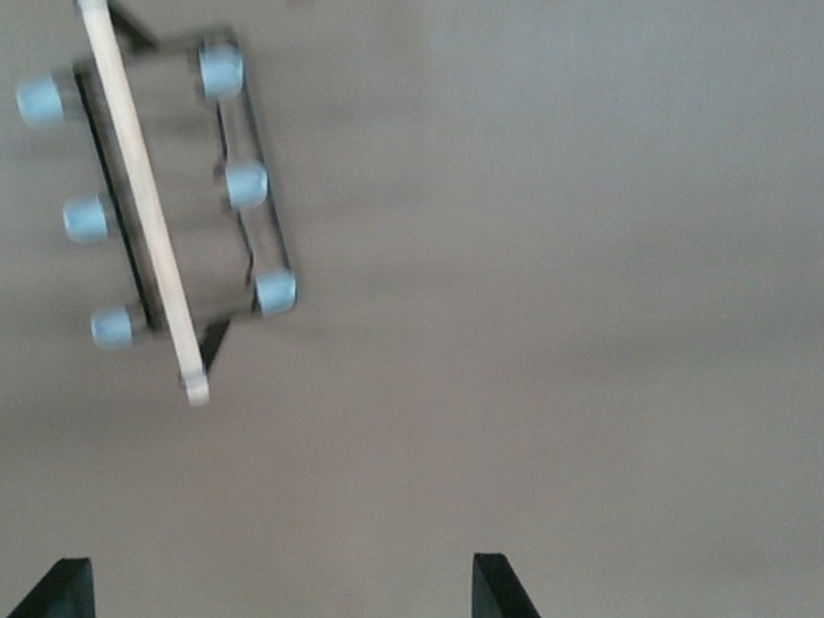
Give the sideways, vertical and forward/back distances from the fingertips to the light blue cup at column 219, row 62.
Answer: 5.4 cm left, 19.9 cm up and 23.4 cm forward in the gripper frame.
